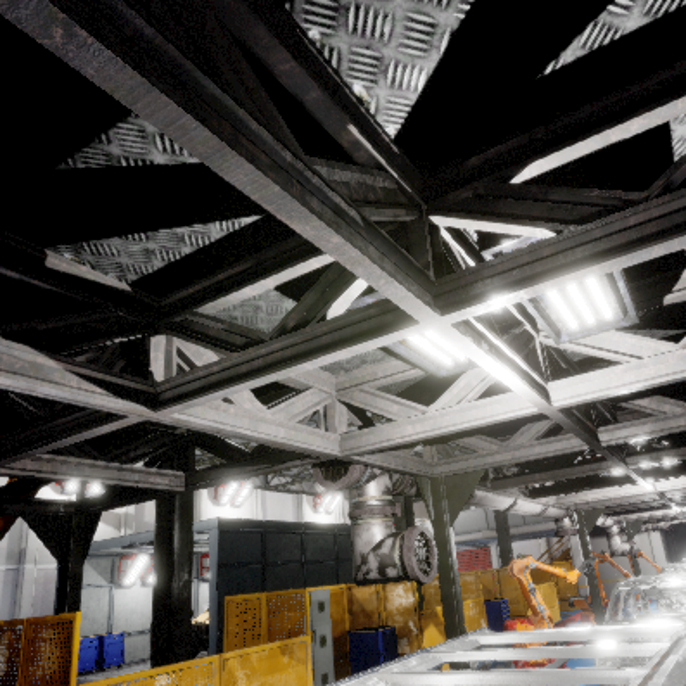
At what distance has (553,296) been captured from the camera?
3.41 meters

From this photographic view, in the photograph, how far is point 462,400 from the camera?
180 inches

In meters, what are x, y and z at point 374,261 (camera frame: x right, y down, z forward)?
(0.13, -0.30, 2.14)

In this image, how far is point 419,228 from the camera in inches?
108

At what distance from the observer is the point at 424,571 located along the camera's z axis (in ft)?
17.7

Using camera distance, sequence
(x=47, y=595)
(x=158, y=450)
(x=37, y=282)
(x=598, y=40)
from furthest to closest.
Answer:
(x=47, y=595)
(x=158, y=450)
(x=37, y=282)
(x=598, y=40)

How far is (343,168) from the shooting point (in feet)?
7.20

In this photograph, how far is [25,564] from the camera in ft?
69.3

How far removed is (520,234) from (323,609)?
1081cm

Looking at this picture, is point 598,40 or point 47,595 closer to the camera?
point 598,40

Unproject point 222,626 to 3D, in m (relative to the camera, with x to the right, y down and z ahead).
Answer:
(-3.43, 8.17, 15.57)

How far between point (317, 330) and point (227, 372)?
70 centimetres

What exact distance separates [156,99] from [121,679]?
23.0 feet

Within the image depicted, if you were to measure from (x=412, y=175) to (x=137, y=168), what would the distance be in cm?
130

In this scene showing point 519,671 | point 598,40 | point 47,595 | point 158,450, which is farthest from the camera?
point 47,595

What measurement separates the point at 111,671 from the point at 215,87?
74.0 feet

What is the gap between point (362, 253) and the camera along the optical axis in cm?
208

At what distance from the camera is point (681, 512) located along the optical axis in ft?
54.2

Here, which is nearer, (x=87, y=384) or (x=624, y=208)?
(x=624, y=208)

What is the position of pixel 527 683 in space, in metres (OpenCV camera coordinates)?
(0.75, 1.38, 2.03)

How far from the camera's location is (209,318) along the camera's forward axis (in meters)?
3.56

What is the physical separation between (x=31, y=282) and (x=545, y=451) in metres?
5.04

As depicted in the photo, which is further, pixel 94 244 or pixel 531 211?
pixel 94 244
